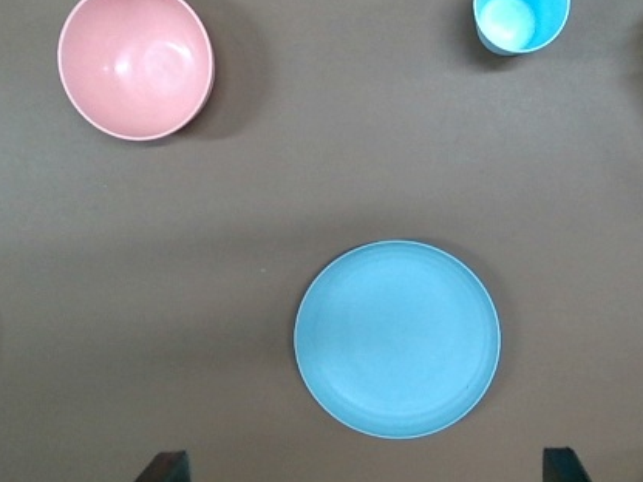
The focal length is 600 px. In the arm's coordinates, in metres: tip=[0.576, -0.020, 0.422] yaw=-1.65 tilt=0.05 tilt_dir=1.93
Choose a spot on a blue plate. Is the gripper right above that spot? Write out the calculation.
Blue plate: pixel (398, 339)
Spot straight below the gripper: (412, 242)
Gap right in the image ≈ -0.016 m
Gap up in the image ≈ -0.099 m
Image right, in the arm's axes = (cos(yaw), sin(yaw)) = (cos(-1.65), sin(-1.65)) = (-0.079, -0.997)
Image up, in the arm's axes = (-sin(yaw), cos(yaw)) = (0.997, -0.079)
Move = gap right × image right + gap up × image up = -0.016 × (-0.079, -0.997) + (-0.099) × (0.997, -0.079) = (-0.097, 0.024) m
Target = tip + move = (0.576, -0.020) + (-0.097, 0.024) = (0.479, 0.004) m
Length of the move = √((-0.097)² + 0.024²) = 0.100 m
Lined up (within 0.02 m)? 0.100 ≥ 0.02, so no
